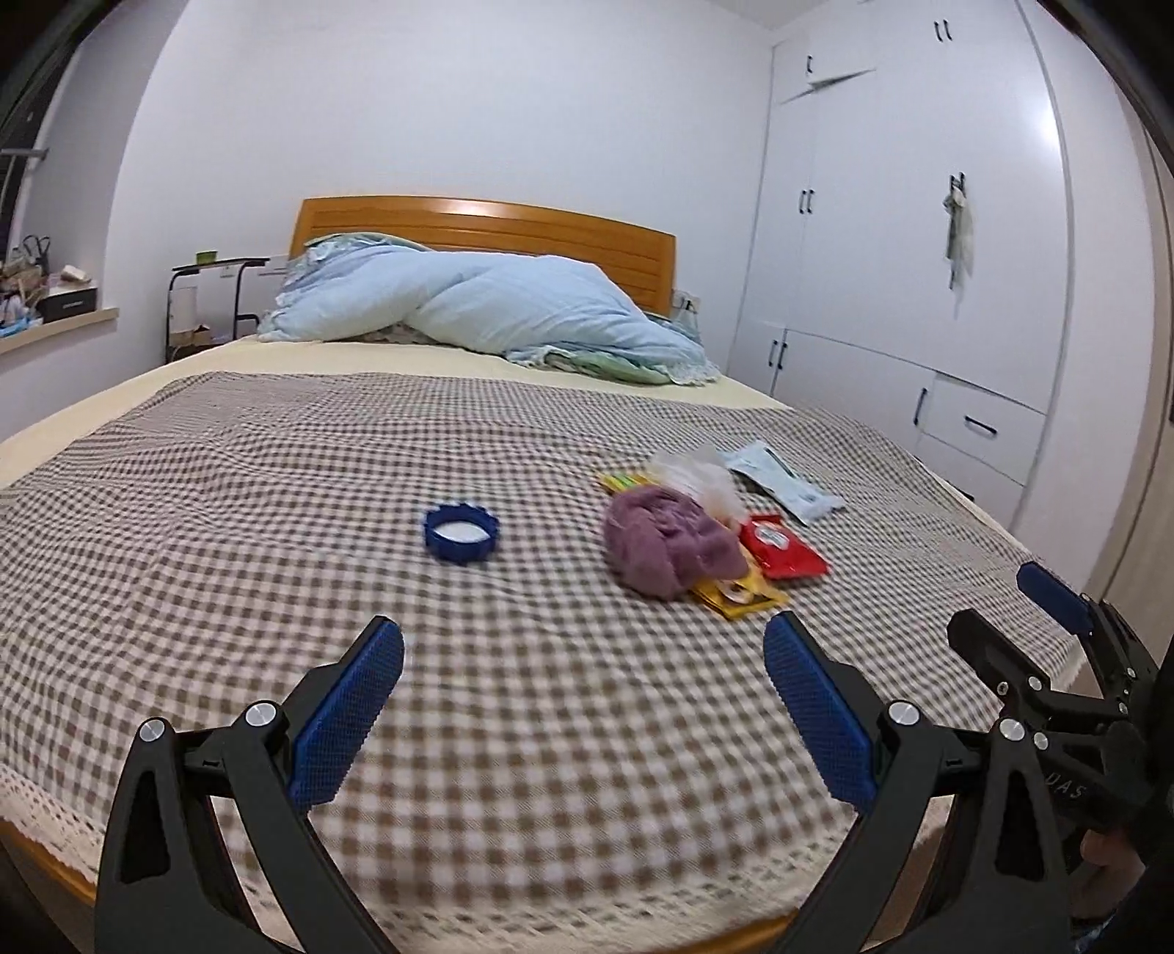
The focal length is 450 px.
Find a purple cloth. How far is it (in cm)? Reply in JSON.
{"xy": [662, 544], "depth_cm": 28.7}
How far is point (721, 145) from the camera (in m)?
1.765
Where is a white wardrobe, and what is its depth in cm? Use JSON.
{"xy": [853, 157], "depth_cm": 120.7}
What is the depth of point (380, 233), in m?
1.473
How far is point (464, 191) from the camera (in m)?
1.667
